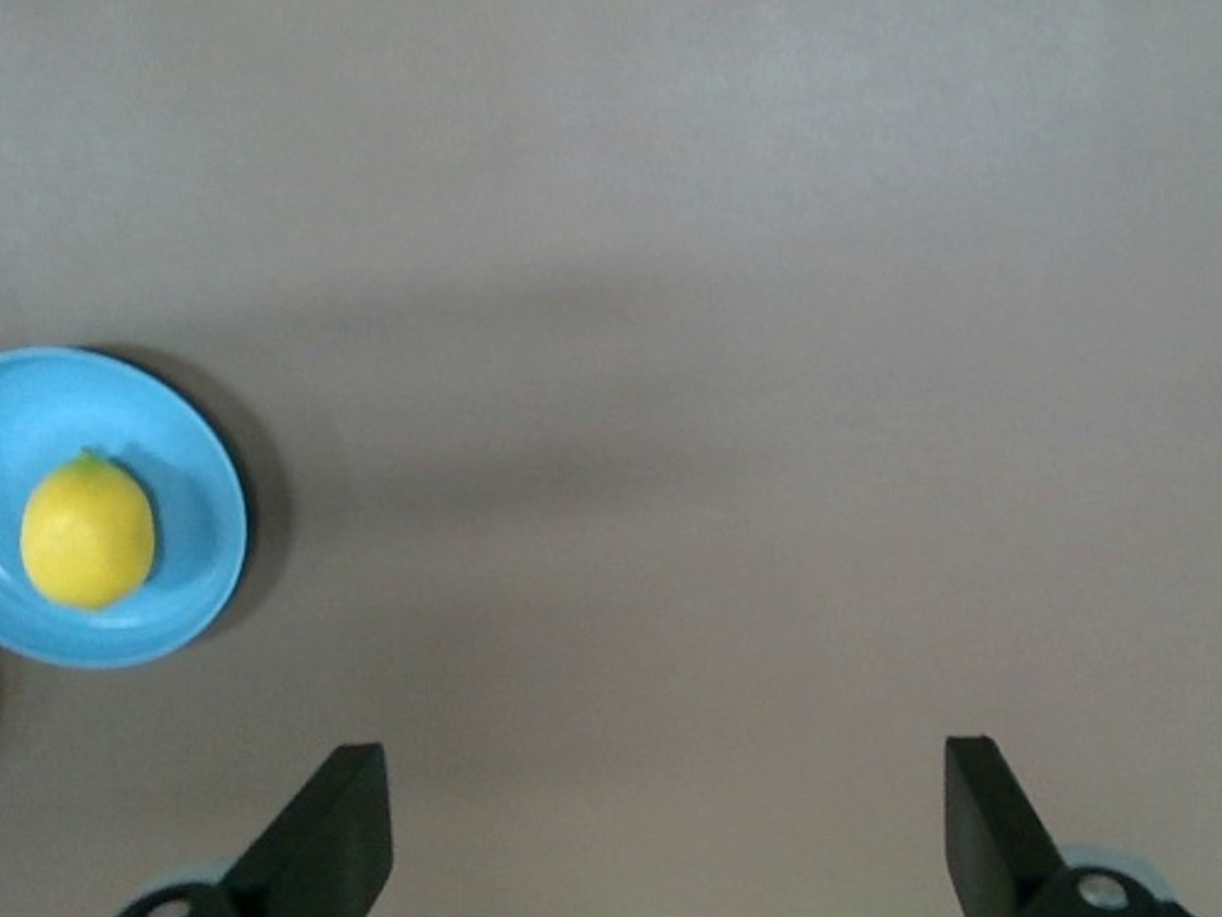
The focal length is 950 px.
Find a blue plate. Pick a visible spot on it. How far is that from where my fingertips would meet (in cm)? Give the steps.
Where the fingertips would meet: at (669, 751), depth ≈ 16.4 cm
Blue plate: at (23, 409), depth ≈ 55.2 cm
Ahead = object depth − fingertip depth = 55.2 − 16.4 = 38.8 cm
Right of the fingertips ≈ -40.7 cm
Down from the fingertips ≈ -5.8 cm
Total distance = √(ahead² + right² + down²) = √(38.8² + (-40.7)² + (-5.8)²) = 56.5 cm
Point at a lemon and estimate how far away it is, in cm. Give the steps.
Position in the image: (86, 531)
Edge pixels: (50, 476), (124, 594)
Size in the image = √((124 − 50)² + (594 − 476)²) = 139 px
Actual size ≈ 7.7 cm
Depth = focal length × actual size ÷ size in the image = 950 × 7.7 ÷ 139 = 52.6 cm
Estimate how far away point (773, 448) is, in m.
0.59
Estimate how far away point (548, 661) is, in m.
0.62
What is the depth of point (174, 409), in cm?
54.7
